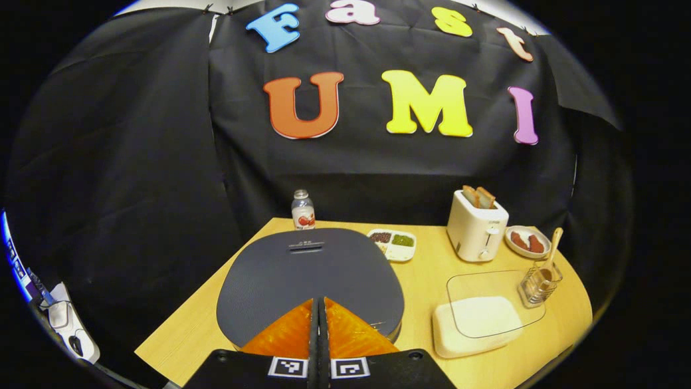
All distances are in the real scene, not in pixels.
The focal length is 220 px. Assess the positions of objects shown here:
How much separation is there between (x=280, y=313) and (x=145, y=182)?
75.9 cm

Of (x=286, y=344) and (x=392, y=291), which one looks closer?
(x=286, y=344)

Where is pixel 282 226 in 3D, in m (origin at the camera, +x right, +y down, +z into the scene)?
(-0.236, 0.134, 0.758)

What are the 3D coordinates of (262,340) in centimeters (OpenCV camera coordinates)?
(-4.0, 8.2, 7.6)

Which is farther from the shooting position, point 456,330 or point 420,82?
point 420,82

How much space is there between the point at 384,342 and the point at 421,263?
0.487 m

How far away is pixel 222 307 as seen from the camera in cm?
14.6

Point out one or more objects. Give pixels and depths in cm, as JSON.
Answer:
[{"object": "rice cooker", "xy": [309, 280], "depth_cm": 19.5}]

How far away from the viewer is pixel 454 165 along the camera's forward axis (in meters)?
0.766

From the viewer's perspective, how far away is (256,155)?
813 mm

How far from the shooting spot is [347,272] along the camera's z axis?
0.211 meters

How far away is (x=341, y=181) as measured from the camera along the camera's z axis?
0.820m

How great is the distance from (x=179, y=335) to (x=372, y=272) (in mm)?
418

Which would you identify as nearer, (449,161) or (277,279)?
(277,279)

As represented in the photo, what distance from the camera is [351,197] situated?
2.744 feet

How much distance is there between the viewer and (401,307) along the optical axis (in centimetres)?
16.4

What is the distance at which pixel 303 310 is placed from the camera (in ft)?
0.394

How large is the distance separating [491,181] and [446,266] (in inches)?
21.13
